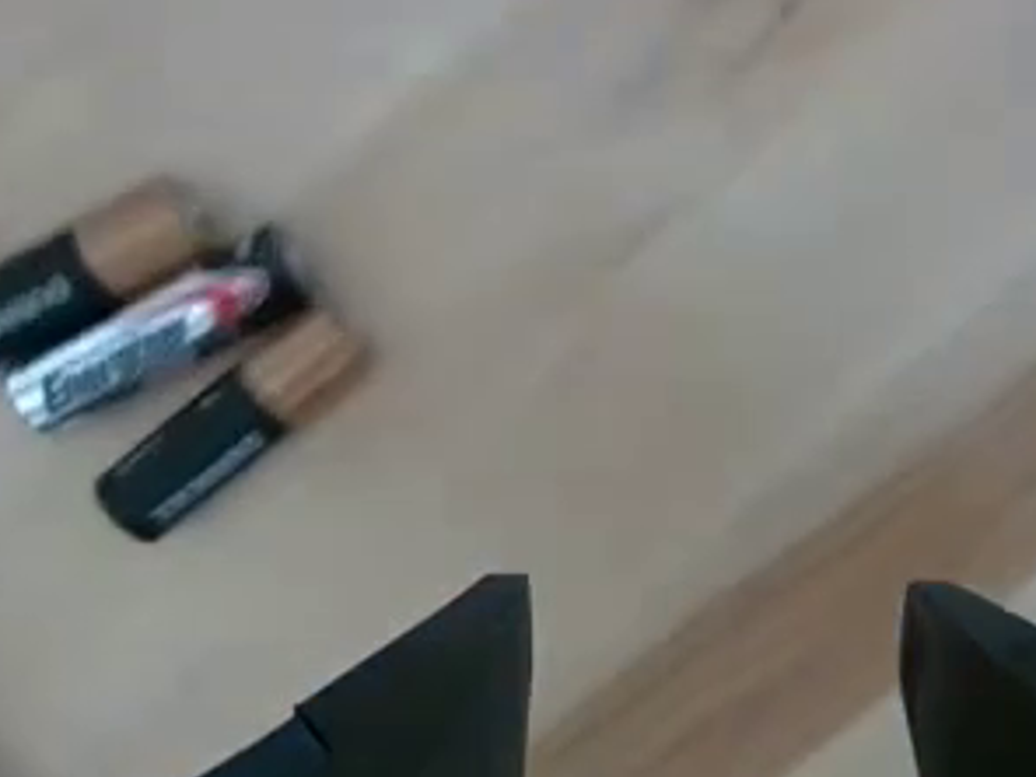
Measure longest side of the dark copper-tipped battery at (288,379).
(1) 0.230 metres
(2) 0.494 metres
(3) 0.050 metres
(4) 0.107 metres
(3)
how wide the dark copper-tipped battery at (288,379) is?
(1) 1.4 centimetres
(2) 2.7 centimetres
(1)
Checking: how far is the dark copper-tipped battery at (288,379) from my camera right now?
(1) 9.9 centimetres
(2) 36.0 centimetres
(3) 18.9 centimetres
(3)
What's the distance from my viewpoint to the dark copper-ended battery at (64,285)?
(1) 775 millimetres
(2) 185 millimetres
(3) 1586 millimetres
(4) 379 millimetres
(2)
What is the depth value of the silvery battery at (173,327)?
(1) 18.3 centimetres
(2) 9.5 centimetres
(1)
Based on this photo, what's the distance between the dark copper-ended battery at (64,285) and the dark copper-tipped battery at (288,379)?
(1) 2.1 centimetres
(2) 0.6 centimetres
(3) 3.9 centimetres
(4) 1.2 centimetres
(3)
